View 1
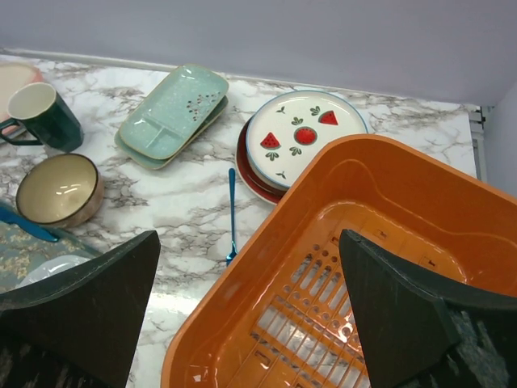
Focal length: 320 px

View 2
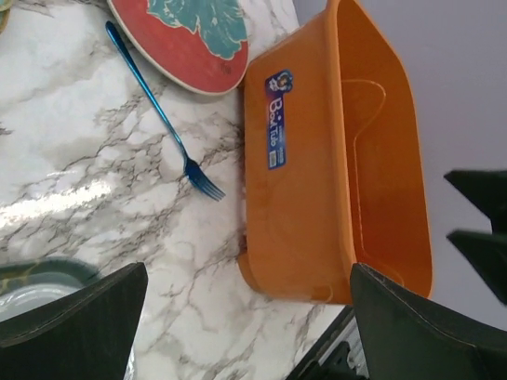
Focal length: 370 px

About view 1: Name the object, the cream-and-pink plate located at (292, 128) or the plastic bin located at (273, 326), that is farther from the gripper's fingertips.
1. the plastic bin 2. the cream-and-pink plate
2. the cream-and-pink plate

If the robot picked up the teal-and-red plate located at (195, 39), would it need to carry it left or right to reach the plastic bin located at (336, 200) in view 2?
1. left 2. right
2. right

